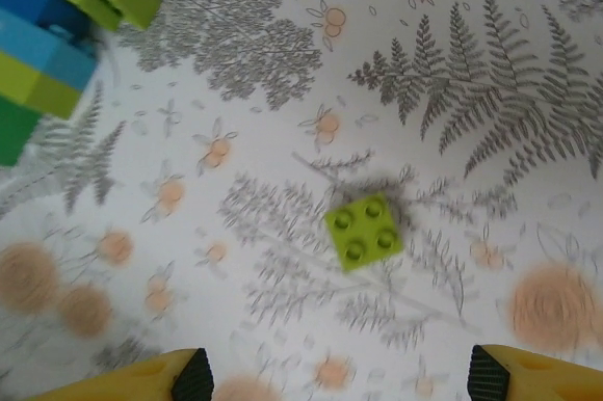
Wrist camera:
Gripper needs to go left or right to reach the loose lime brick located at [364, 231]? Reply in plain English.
Looks like right.
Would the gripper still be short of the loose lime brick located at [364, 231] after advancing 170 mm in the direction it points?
no
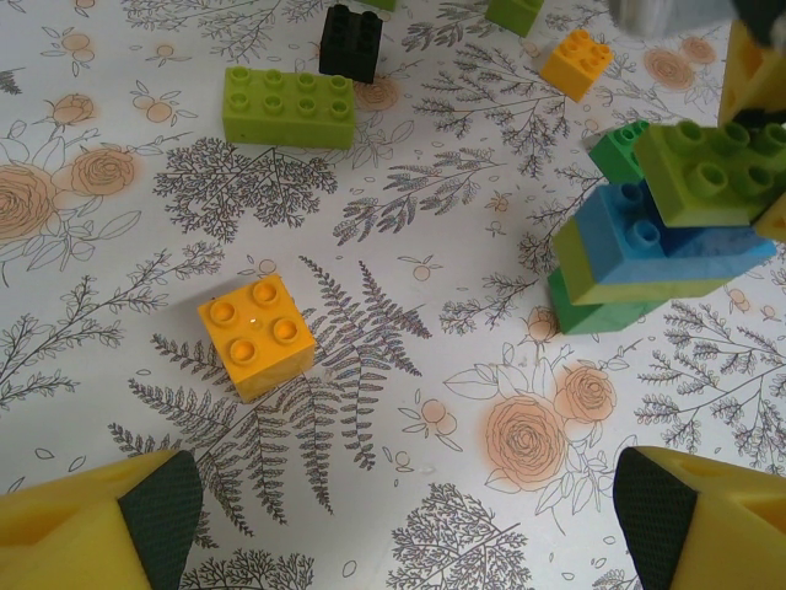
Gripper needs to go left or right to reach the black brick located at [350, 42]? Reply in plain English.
Looks like left.
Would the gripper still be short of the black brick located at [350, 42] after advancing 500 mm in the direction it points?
no
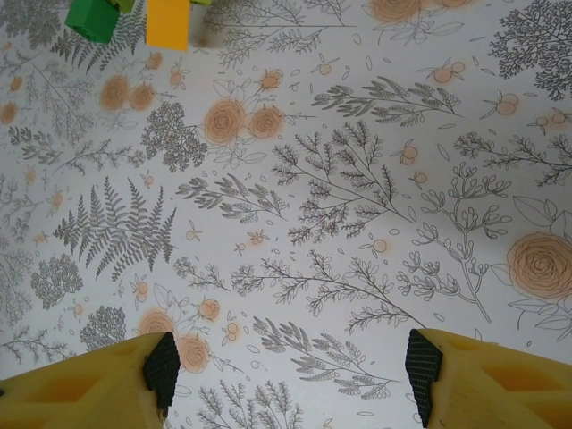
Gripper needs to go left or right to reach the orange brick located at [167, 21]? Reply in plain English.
Looks like left.
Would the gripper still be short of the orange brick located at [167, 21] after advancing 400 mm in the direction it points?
no
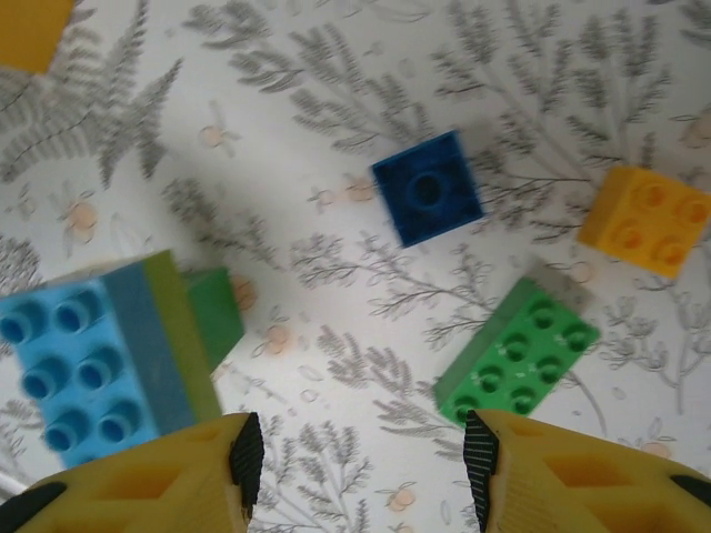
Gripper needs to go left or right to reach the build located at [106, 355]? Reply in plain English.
Looks like left.
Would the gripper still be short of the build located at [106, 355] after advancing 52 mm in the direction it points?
no
